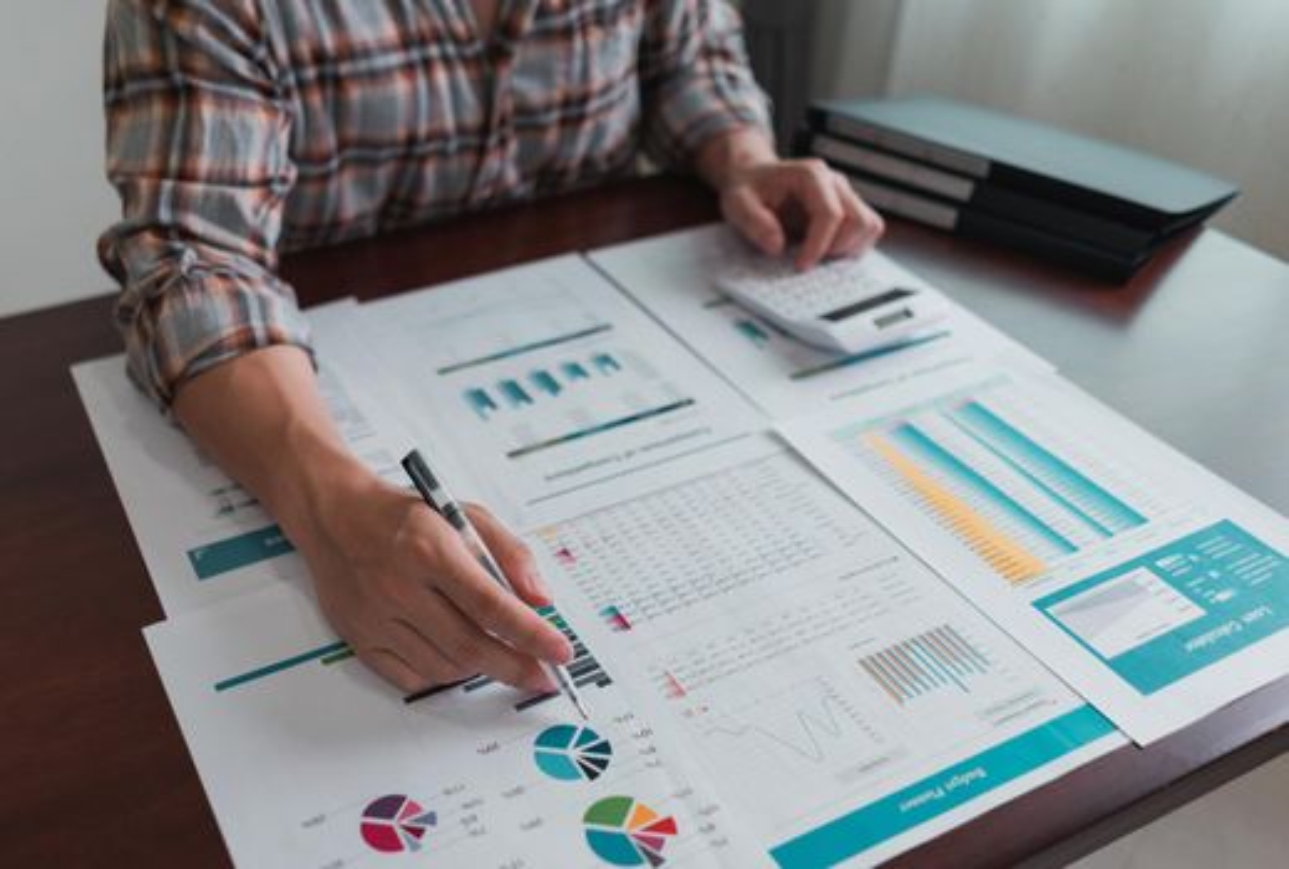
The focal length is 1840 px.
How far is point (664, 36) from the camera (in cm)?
117.7
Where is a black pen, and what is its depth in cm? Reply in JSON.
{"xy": [475, 549], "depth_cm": 80.5}
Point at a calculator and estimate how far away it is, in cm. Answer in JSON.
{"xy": [828, 301], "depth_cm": 102.6}
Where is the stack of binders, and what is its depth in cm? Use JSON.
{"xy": [1012, 182], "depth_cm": 108.8}
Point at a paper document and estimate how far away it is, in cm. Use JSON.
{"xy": [778, 351], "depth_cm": 100.7}
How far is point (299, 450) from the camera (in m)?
0.87
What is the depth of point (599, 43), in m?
1.13
